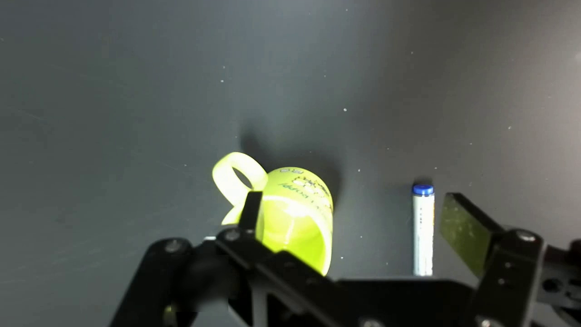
Point to the marker, then give the depth in mm.

(424, 231), 308 mm

How far into the scene is the mug, counting from the camera in mm? A rough figure will do. Tell me briefly.

Close to 267 mm.

Please tell me the depth of point (41, 95) as seen from the camera. In mm, please. A rough figure will do. Tell me briefly.

The camera is 347 mm from point (41, 95).

distance camera point (252, 126)
In mm, please. A rough figure will do. Tell me briefly.

Depth: 325 mm.

